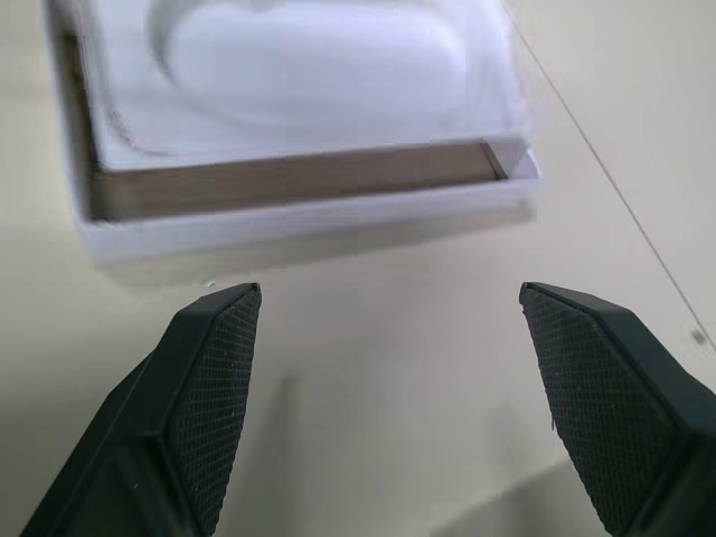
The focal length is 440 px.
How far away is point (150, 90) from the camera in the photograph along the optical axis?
0.151 m

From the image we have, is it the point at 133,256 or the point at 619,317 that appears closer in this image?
the point at 619,317

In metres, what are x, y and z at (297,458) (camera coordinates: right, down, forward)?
(-0.014, 0.050, 0.116)

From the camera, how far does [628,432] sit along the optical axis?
0.065 meters

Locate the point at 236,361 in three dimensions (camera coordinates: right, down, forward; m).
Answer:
(-0.022, 0.018, 0.083)

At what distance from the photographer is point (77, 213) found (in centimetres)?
13.3

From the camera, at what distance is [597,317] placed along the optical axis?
7.5 centimetres

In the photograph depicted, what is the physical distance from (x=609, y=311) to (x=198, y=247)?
11.6 cm

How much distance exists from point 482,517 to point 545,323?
7.7 cm

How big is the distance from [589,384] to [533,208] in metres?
0.147

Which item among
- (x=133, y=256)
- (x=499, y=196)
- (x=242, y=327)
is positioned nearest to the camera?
(x=242, y=327)

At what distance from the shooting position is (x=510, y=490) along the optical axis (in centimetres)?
13.6

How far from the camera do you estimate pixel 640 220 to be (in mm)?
243

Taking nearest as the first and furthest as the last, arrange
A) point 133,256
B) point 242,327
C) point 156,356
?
point 156,356 → point 242,327 → point 133,256

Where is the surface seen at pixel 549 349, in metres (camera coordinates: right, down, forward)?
(0.040, 0.017, 0.090)

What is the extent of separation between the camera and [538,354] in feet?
0.315

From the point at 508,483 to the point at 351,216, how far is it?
0.102 meters

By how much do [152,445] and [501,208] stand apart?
0.571 ft

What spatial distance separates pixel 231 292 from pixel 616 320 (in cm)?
7.2

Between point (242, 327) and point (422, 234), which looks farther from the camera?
point (422, 234)

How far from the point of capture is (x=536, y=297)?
96 millimetres

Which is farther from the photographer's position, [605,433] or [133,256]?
[133,256]

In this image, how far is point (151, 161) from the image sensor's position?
0.471 ft
